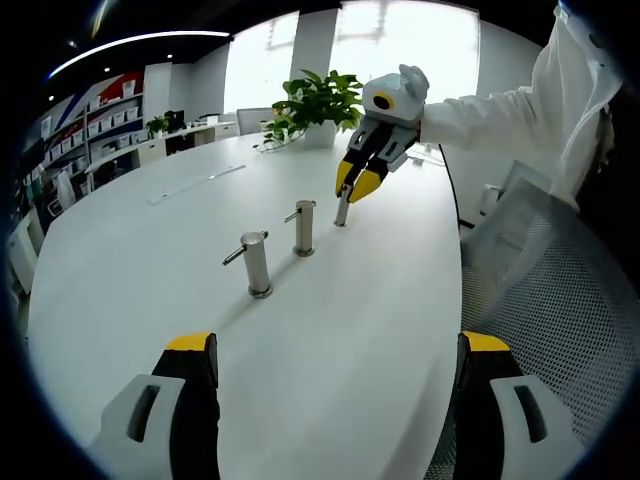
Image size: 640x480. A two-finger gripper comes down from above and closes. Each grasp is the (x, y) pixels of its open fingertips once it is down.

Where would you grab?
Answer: [[208, 289], [282, 253]]

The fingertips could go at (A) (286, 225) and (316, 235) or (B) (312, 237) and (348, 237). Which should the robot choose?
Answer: A

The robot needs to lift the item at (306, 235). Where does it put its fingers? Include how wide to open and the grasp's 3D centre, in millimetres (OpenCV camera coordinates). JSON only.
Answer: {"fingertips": [[287, 227], [322, 228]], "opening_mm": 40, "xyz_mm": [-34, -19, 244]}

